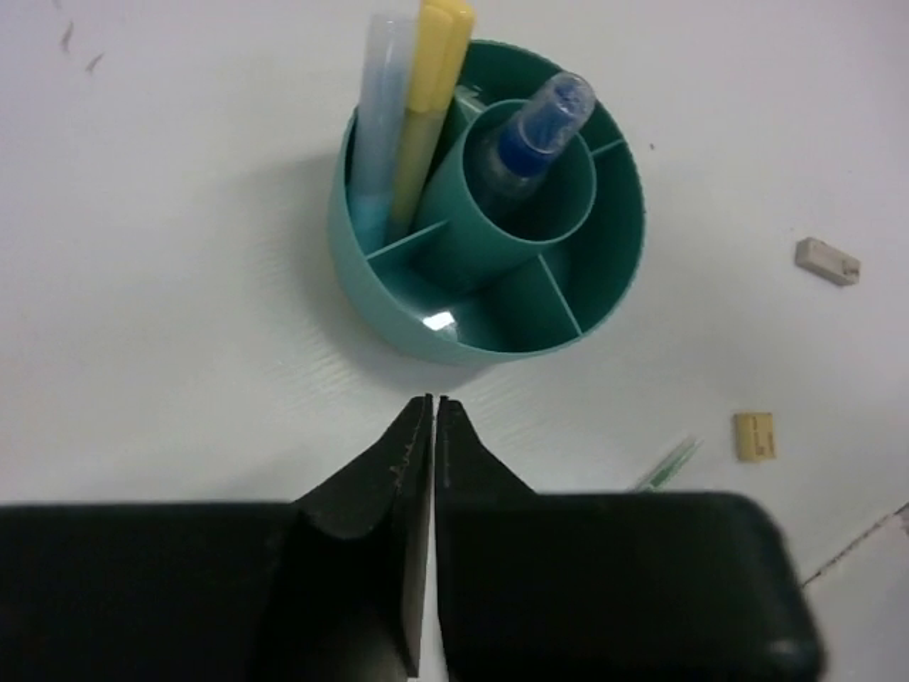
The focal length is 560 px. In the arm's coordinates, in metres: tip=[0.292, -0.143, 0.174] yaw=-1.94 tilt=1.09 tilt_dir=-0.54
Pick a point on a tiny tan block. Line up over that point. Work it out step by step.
Tiny tan block: at (756, 441)
Spot straight below the gripper: (352, 432)
Error right in the image ≈ 0.275 m
Error up in the image ≈ -0.006 m
Image right, in the arm's axes = (cos(yaw), sin(yaw)) = (cos(-1.94), sin(-1.94)) = (-0.361, -0.933)
Image up, in the arm's axes = (-sin(yaw), cos(yaw)) = (0.933, -0.361)
Move = error right * image right + error up * image up = 0.275 * (-0.361, -0.933) + (-0.006) * (0.933, -0.361) = (-0.105, -0.254) m
Goal = tip + move = (0.292, -0.143) + (-0.105, -0.254) = (0.187, -0.397) m
Distance to move = sqrt((-0.105)^2 + (-0.254)^2) = 0.275 m
Lined up before the move (within 0.02 m)? 0.275 >= 0.02, so no
